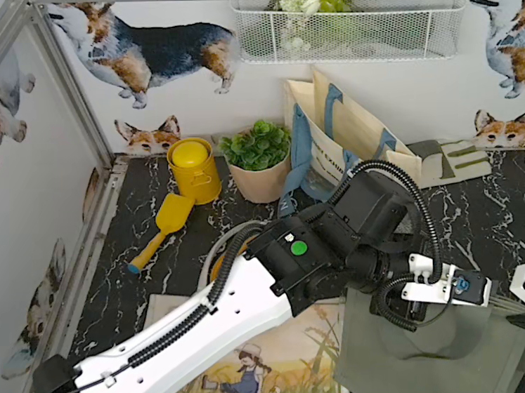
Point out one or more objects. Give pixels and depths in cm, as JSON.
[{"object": "green succulent plant", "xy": [264, 145], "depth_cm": 105.0}, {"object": "pink flower pot", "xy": [263, 186], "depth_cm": 109.1}]
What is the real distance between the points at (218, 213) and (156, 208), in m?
0.134
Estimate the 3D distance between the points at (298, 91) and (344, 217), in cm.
59.3
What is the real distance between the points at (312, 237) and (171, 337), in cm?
15.3
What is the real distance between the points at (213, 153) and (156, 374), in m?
0.713
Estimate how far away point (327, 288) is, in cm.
49.2
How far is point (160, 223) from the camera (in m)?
1.107
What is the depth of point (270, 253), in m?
0.489
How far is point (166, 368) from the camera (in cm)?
43.0
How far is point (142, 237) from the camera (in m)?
1.096
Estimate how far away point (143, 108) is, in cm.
117.4
